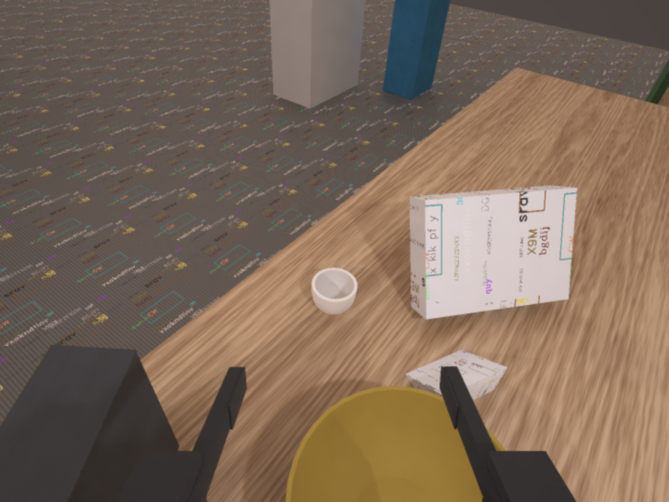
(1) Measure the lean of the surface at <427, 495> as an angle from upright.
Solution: about 85°
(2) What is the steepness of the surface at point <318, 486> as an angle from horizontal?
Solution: about 51°
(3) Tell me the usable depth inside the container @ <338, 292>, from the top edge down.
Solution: about 2 centimeters
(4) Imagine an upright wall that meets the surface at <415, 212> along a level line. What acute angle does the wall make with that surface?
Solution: about 0°
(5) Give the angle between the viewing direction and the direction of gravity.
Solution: about 47°
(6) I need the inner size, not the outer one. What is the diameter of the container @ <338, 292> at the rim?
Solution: about 4 centimeters
